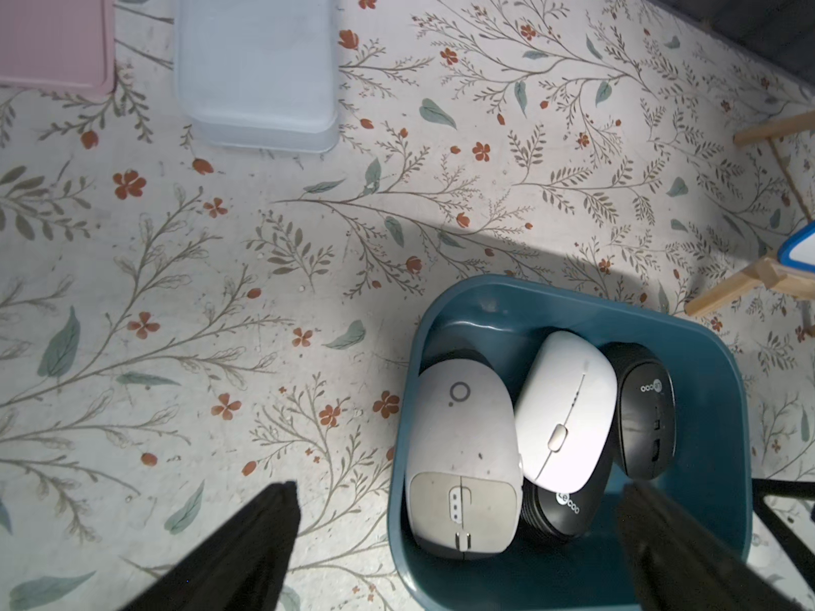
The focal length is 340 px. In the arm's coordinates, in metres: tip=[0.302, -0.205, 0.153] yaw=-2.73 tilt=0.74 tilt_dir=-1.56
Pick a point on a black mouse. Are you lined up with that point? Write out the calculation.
Black mouse: at (563, 511)
Going straight down, the gripper lands at: (401, 449)
Gap right in the picture ≈ 0.114 m
Gap up in the picture ≈ -0.047 m
Picture right, in the arm's axes = (cos(yaw), sin(yaw)) = (cos(-2.73), sin(-2.73)) = (-0.916, -0.400)
Picture up, in the arm's axes = (-sin(yaw), cos(yaw)) = (0.400, -0.916)
Move = gap right × picture right + gap up × picture up = 0.114 × (-0.916, -0.400) + (-0.047) × (0.400, -0.916) = (-0.123, -0.003) m
Goal = tip + move = (0.302, -0.205) + (-0.123, -0.003) = (0.179, -0.208) m
Length of the move = √((-0.123)² + (-0.003)²) = 0.123 m
Lined up (within 0.02 m)? 0.123 ≥ 0.02, so no
